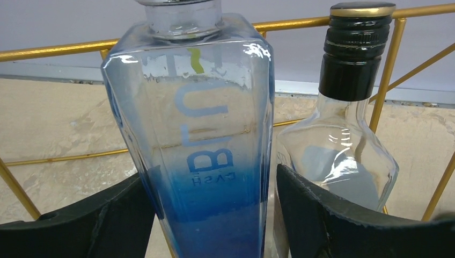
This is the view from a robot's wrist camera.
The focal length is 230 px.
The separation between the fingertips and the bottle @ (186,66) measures 0.084 meters.
